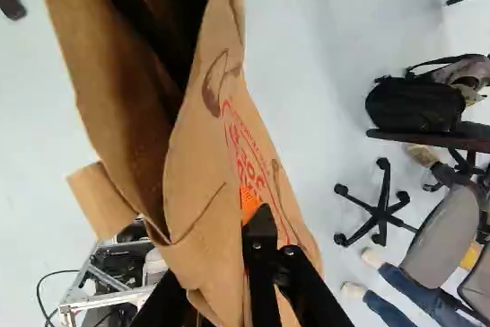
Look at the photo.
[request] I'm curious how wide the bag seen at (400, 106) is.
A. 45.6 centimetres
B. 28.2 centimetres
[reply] B. 28.2 centimetres
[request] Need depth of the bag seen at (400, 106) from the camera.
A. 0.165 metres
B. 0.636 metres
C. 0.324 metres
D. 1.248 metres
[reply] D. 1.248 metres
